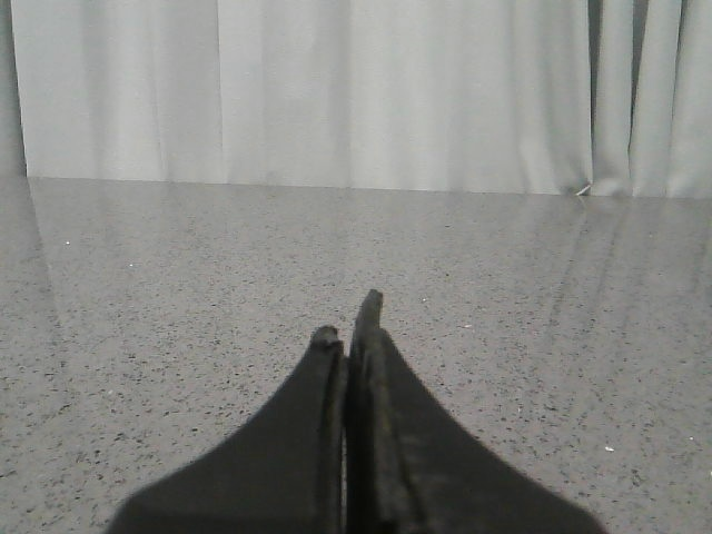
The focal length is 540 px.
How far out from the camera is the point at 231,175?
31.31 inches

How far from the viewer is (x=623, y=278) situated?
18.58 inches

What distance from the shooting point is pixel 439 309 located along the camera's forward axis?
15.85 inches

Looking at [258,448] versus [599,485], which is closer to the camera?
[258,448]

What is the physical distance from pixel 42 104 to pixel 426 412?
851 mm

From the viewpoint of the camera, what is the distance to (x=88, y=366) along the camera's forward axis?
319mm

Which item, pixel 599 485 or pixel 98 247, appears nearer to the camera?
pixel 599 485

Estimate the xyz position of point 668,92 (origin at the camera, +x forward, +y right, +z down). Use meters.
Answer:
(0.741, 0.419, -0.201)

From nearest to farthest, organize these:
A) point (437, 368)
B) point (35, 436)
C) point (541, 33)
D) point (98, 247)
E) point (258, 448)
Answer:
point (258, 448) → point (35, 436) → point (437, 368) → point (98, 247) → point (541, 33)

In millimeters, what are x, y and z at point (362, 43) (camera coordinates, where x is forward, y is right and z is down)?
(730, 7, -264)

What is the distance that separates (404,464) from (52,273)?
47.0 centimetres

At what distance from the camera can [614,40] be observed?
0.71 metres

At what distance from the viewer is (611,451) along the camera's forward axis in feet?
0.84

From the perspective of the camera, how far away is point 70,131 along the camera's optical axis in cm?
78.2

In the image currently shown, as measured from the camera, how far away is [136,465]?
241 millimetres

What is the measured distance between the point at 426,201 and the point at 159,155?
38.9cm

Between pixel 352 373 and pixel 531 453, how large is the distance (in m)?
0.18

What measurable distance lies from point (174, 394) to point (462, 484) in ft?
0.86

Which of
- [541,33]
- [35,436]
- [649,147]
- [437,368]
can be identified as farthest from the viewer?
[649,147]

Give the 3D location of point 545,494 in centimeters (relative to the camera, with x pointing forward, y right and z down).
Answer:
(6.1, 2.1, 2.8)

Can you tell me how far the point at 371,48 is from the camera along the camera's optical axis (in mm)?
731

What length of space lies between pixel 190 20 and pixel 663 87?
63.6 cm

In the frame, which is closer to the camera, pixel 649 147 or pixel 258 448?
pixel 258 448
